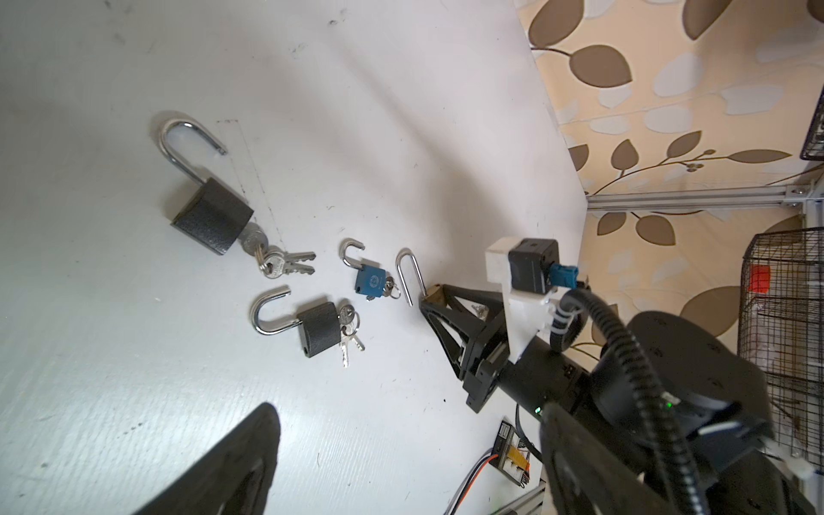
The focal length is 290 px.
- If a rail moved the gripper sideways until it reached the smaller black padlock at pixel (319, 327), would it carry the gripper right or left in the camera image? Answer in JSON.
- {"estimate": "left"}
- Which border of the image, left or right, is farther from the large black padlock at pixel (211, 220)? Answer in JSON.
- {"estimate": "right"}
